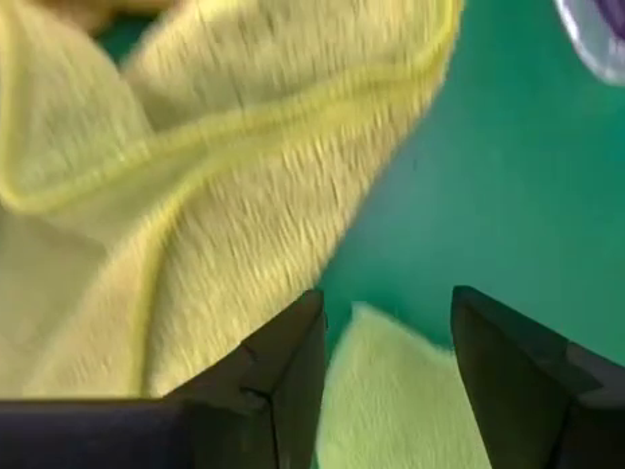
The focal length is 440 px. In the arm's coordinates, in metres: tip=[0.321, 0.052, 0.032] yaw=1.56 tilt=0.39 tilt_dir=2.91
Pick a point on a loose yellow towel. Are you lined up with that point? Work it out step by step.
Loose yellow towel: pixel (184, 202)
Spot straight below the gripper: (364, 297)
Error right in the picture ≈ -0.051 m
Error up in the picture ≈ 0.028 m
Picture right, in the arm's axes = (cos(yaw), sin(yaw)) = (cos(1.56), sin(1.56)) = (0.011, 1.000)
Picture up, in the arm's axes = (-sin(yaw), cos(yaw)) = (-1.000, 0.011)
Move = error right × picture right + error up × picture up = -0.051 × (0.011, 1.000) + 0.028 × (-1.000, 0.011) = (-0.029, -0.051) m
Goal = tip + move = (0.321, 0.052) + (-0.029, -0.051) = (0.292, 0.001) m
Distance to move = √((-0.029)² + (-0.051)²) = 0.059 m
Lined up (within 0.02 m)? 0.059 ≥ 0.02, so no
